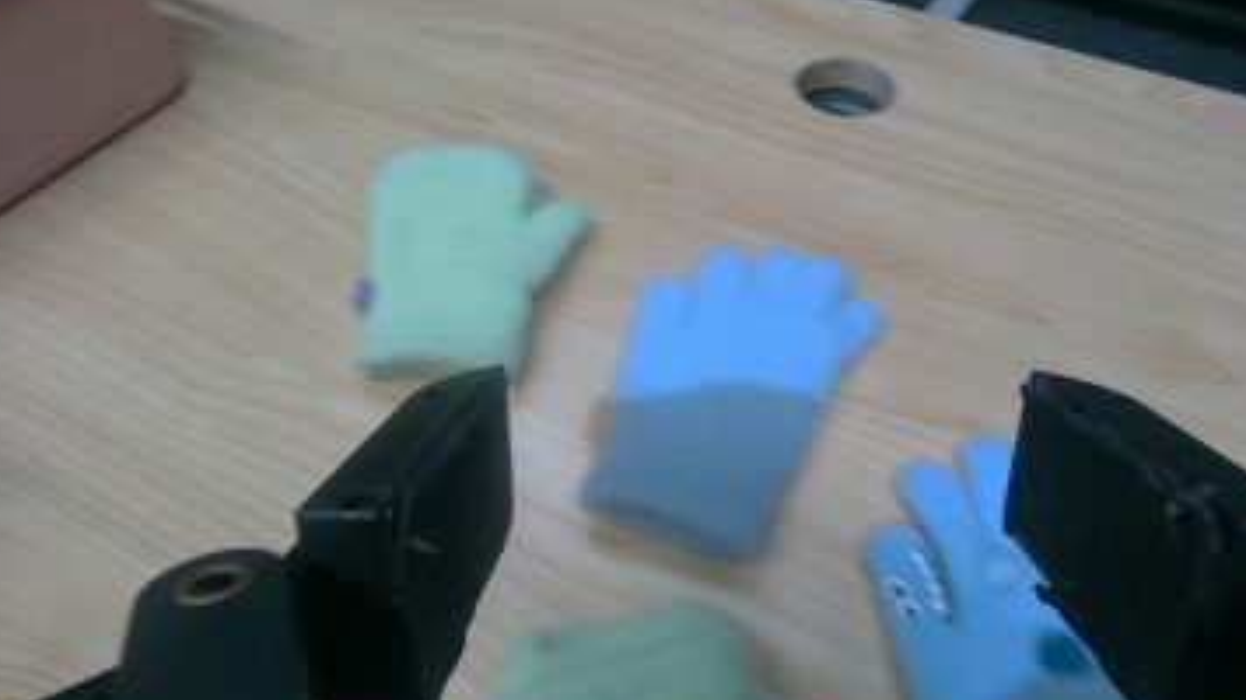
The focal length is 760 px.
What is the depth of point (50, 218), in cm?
31.9
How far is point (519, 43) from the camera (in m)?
0.396
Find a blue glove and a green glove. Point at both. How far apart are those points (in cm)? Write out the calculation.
Blue glove: at (750, 337), depth ≈ 27.0 cm
Green glove: at (470, 239), depth ≈ 28.6 cm
Offset in the image plane ≈ 11.1 cm
Depth offset = 28.6 − 27.0 = 1.6 cm
Distance = √(offset in the image plane² + depth offset²) = √(11.1² + 1.6²) = 11.2 cm
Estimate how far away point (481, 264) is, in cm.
27.9
